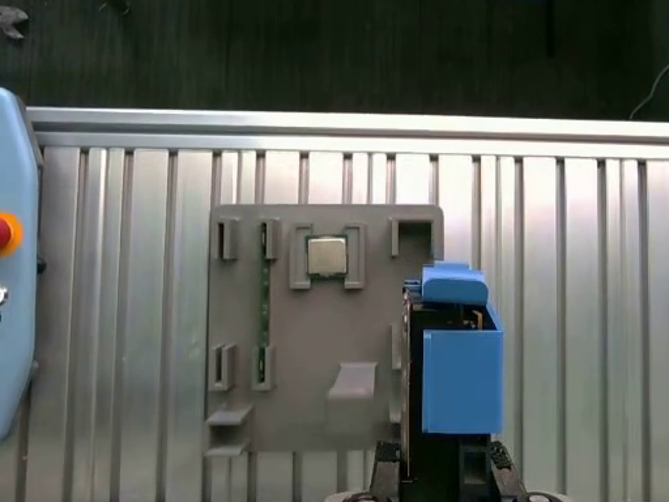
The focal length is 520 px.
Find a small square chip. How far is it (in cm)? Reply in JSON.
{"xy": [329, 258], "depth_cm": 44.6}
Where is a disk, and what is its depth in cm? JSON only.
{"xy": [459, 371], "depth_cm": 12.3}
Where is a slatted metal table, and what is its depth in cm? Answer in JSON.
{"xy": [650, 313], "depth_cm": 48.0}
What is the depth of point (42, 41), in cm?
125.9
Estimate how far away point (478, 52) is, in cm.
131.4
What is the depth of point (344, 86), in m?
1.289
